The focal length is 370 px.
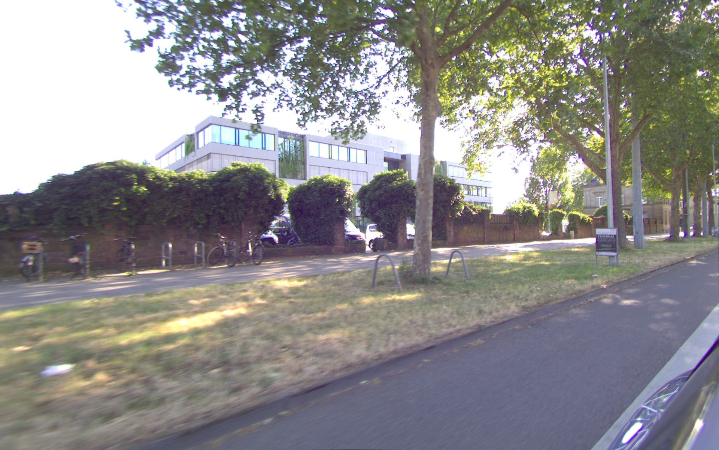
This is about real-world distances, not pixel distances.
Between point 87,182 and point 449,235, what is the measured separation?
19585 millimetres

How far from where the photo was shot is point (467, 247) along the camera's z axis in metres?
21.1

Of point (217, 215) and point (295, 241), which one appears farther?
point (295, 241)

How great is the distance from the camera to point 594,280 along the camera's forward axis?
8.70 meters

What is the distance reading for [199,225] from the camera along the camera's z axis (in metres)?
14.0

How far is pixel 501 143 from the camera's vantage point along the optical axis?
25256 mm

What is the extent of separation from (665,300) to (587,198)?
82273mm

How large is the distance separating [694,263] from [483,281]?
1050cm

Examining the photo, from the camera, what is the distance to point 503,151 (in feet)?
88.2

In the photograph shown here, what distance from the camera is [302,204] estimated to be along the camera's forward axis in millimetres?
18012

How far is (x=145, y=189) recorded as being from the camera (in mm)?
12626

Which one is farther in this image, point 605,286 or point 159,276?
point 159,276

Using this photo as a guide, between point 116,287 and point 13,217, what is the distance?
5.51m

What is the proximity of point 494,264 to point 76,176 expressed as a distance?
13.6m

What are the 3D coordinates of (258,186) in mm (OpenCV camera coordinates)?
(-3907, -1325, 15072)

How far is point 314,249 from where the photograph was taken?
17.5 meters

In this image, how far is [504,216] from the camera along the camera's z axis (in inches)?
1170

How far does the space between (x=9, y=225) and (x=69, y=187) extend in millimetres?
1768

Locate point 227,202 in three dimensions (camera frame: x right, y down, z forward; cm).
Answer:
(-498, -68, 1451)

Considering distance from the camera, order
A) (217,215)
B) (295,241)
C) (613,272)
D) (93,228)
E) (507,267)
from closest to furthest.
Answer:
(613,272) → (507,267) → (93,228) → (217,215) → (295,241)

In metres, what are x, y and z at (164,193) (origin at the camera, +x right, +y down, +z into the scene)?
(-6.74, -0.92, 13.18)

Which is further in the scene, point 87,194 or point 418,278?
point 87,194

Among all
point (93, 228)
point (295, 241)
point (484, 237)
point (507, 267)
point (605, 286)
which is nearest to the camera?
point (605, 286)
